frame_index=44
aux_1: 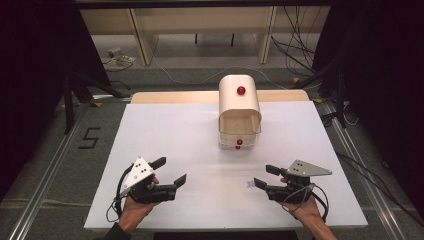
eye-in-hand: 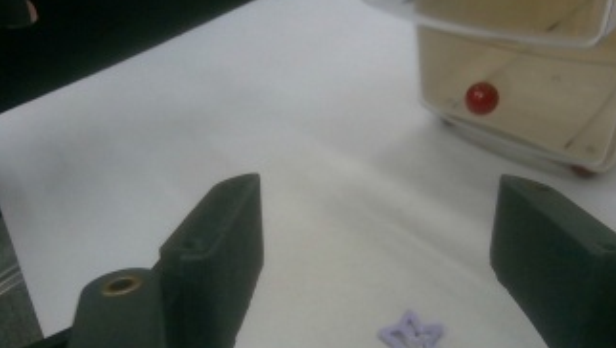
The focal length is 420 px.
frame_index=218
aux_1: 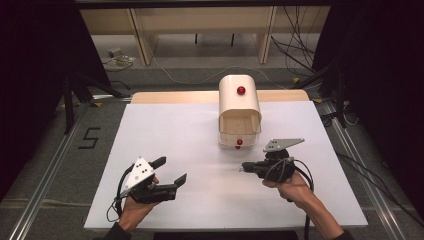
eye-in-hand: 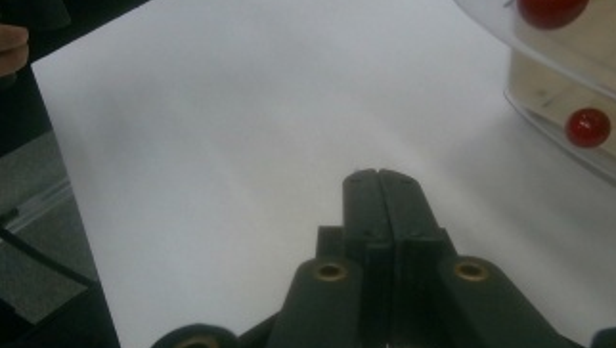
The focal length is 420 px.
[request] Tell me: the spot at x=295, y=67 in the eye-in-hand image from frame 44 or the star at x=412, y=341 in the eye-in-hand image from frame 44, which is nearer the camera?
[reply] star at x=412, y=341 in the eye-in-hand image from frame 44
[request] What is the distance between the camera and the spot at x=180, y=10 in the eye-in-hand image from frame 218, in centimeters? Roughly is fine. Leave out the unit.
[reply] 44
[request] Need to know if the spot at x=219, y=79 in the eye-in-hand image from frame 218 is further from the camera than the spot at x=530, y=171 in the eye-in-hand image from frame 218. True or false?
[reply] true
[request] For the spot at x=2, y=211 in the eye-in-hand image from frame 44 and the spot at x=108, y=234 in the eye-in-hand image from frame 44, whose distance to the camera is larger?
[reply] spot at x=2, y=211 in the eye-in-hand image from frame 44
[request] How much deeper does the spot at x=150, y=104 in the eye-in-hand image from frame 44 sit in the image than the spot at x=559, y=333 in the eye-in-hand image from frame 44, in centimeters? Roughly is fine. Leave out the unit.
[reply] 34
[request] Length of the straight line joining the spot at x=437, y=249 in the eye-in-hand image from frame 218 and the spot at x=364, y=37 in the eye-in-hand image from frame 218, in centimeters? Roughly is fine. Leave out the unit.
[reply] 29
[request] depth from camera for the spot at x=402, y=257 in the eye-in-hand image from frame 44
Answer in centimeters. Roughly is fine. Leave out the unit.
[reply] 22
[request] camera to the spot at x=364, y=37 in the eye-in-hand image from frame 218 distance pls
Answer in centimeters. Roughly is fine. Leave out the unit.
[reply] 34
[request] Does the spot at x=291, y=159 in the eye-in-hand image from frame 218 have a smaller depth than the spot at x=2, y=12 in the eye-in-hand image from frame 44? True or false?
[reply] false
